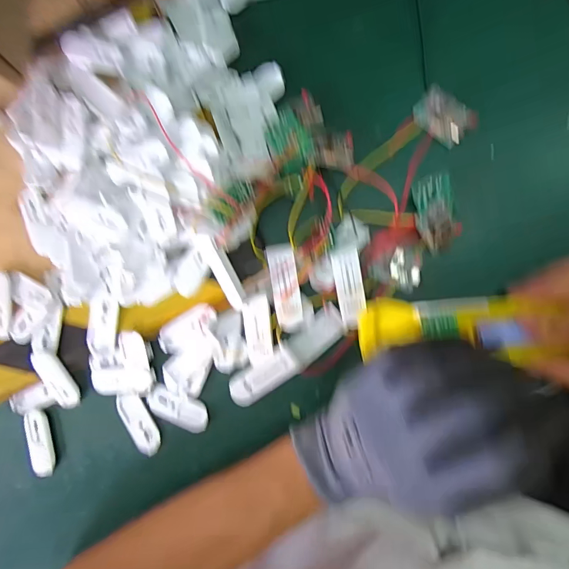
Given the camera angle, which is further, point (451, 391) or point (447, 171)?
point (447, 171)

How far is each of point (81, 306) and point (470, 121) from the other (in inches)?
12.71

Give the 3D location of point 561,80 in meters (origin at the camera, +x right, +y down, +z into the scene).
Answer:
(0.206, -0.151, 0.293)

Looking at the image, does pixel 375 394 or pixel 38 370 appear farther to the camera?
pixel 38 370

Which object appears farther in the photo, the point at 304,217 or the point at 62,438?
the point at 62,438

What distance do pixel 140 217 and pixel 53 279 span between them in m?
0.085

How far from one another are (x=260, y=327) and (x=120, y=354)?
0.111 metres

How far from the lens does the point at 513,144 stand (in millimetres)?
294

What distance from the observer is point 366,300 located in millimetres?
299

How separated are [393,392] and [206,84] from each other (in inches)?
9.99

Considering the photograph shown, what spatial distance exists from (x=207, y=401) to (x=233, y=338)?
5.4cm

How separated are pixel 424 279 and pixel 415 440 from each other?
14.5cm

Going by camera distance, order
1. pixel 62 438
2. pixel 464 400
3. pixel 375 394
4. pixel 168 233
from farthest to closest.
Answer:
pixel 62 438
pixel 168 233
pixel 375 394
pixel 464 400

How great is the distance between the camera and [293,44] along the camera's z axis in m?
0.299

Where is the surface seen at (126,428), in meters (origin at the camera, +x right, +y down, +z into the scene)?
(-0.125, 0.114, 0.312)

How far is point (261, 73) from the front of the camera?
299mm

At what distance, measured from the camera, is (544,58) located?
29.3 centimetres

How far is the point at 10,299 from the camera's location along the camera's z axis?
0.300 metres

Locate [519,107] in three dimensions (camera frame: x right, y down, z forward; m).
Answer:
(0.175, -0.131, 0.294)

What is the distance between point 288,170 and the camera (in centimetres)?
29.0

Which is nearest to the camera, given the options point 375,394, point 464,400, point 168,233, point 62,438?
point 464,400

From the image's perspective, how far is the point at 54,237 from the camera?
296 millimetres

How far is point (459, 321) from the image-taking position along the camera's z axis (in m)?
0.274
